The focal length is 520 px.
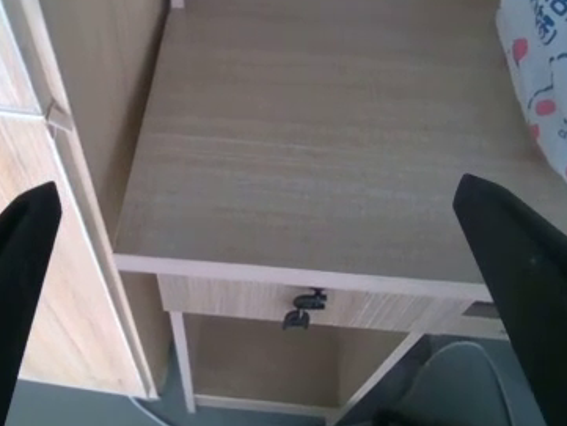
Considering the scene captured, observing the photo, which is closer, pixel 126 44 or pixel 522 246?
pixel 522 246

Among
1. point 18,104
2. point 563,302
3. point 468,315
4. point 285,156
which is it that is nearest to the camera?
point 563,302

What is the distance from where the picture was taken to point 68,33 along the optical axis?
0.327 metres

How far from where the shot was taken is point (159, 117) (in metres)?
0.482

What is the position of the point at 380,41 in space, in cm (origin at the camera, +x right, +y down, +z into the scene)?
(10.1, -18.6, 59.0)

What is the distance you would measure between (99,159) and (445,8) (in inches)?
17.58

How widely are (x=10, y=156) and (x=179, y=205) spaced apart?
139 millimetres

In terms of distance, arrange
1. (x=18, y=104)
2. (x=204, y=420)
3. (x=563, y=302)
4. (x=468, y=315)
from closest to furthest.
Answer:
(x=563, y=302) < (x=18, y=104) < (x=468, y=315) < (x=204, y=420)

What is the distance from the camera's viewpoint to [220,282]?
46.4 centimetres

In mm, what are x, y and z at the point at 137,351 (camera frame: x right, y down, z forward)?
(-216, 202, 736)

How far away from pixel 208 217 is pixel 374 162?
16.3 cm

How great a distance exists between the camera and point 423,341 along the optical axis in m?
1.133

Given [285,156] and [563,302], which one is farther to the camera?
[285,156]

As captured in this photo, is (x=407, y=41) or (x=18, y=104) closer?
(x=18, y=104)

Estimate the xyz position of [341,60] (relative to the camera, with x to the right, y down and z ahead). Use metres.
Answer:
(0.057, -0.160, 0.564)

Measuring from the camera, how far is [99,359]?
753 mm

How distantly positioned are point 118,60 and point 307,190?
201 mm

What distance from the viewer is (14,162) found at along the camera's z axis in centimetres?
36.9

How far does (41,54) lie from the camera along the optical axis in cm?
30.4

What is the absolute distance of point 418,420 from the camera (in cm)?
104.7

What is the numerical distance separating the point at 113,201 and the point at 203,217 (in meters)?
0.106

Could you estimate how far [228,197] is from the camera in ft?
1.449

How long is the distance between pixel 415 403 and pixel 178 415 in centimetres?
46.4
